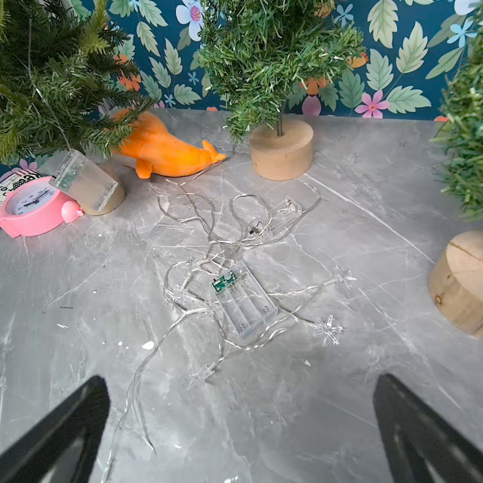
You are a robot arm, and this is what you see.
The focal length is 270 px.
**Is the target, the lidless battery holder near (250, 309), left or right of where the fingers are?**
right

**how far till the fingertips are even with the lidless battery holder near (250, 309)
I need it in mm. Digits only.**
187

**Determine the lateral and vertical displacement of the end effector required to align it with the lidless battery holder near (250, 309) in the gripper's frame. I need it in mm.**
right: 17 and down: 128

